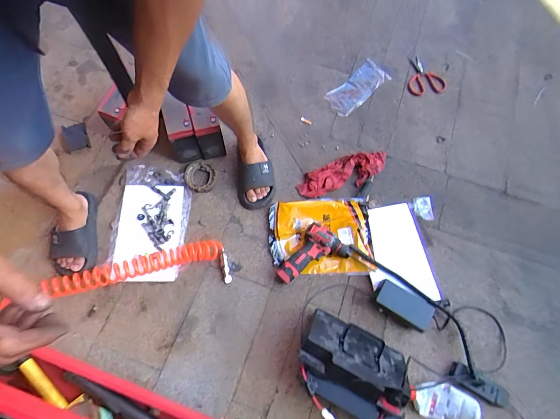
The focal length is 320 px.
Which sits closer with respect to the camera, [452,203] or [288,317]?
[288,317]

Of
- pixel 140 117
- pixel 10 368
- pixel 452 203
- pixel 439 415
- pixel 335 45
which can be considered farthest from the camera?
pixel 335 45

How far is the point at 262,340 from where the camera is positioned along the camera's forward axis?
88.0 centimetres

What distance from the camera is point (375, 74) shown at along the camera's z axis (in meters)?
1.151

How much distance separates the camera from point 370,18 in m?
1.217

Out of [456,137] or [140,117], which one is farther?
[456,137]

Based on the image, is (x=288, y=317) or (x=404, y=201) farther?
(x=404, y=201)

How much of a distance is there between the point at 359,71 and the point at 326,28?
0.711 ft

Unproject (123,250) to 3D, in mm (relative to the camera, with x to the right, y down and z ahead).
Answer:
(-442, 116, 915)

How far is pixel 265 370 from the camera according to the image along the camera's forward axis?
0.849 m

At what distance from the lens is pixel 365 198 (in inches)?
39.11

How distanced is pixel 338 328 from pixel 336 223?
0.995 feet

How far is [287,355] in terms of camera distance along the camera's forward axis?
0.861m

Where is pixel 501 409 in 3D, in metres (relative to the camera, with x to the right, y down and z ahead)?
(0.566, 0.513, 0.831)

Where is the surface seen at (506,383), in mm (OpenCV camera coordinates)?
(587, 451, 839)

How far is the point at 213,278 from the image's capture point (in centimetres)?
92.3

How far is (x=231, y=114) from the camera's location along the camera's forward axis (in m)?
0.801

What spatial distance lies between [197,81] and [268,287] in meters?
0.570

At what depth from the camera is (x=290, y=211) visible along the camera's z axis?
984 mm

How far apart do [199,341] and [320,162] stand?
643 millimetres

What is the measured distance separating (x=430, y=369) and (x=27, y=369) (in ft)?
3.135

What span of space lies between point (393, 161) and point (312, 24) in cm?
61.1

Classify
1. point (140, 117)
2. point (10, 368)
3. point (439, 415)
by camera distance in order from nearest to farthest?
point (140, 117) → point (10, 368) → point (439, 415)
